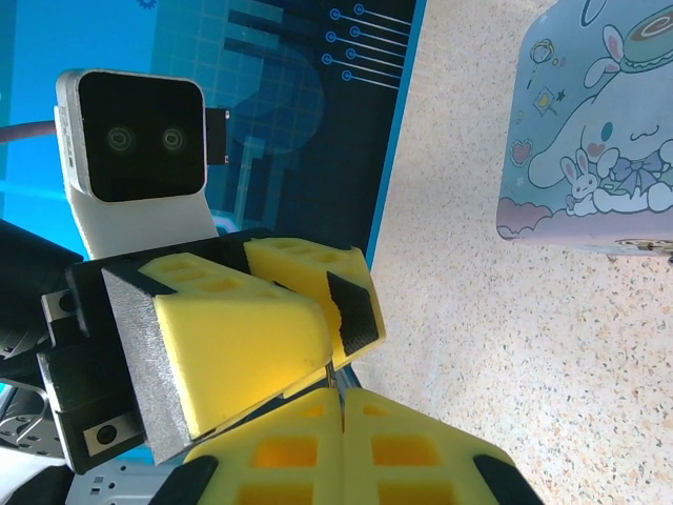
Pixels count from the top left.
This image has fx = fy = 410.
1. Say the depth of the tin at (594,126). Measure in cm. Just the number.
18.1
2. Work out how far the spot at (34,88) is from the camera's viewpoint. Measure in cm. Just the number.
62.8
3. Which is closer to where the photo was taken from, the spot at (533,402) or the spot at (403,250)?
spot at (533,402)
